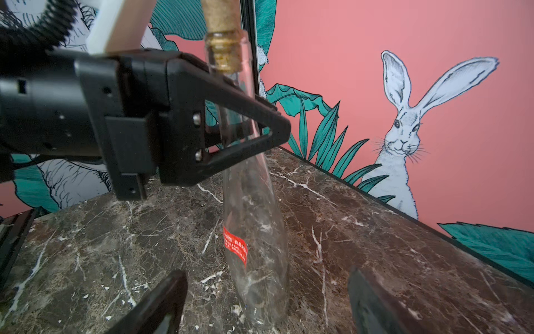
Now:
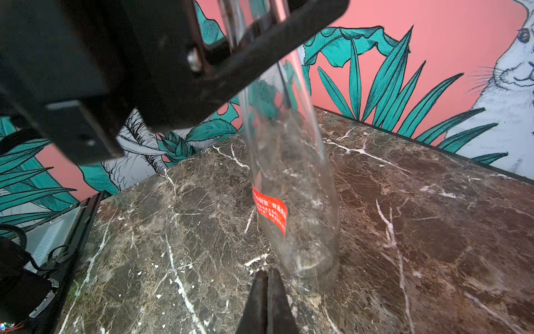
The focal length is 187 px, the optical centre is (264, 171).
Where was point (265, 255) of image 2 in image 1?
[220, 273]
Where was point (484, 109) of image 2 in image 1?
[381, 165]
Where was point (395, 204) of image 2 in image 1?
[324, 229]
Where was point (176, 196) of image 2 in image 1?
[132, 216]
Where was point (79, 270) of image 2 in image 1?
[2, 297]
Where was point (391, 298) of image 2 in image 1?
[315, 301]
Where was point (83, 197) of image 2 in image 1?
[9, 214]
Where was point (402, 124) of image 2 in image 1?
[335, 167]
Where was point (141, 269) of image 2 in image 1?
[88, 292]
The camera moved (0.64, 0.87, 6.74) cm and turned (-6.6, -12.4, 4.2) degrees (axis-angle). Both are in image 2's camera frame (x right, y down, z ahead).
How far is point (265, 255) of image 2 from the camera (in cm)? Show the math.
Match in image 1: (220, 273)
Lens distortion: small, but non-square pixels can throw off triangulation
Estimated depth ≈ 29.3 cm
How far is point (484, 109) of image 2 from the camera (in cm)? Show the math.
Match in image 1: (381, 165)
Lens distortion: small
Without the rotation = (381, 165) rotated by (6.6, 12.4, -4.2) degrees = (448, 128)
Disparity in x = 448 - 484 = -36 px
Pixels from centre = 448 - 264 = 184 px
Depth = (focal length · move right - pixels from centre · move ahead) / disparity = (187 · 0.64 - 184 · 6.74) / (-36) = (119.68 - 1240.16) / (-36) = -1120.48 / (-36) = 31.1 cm
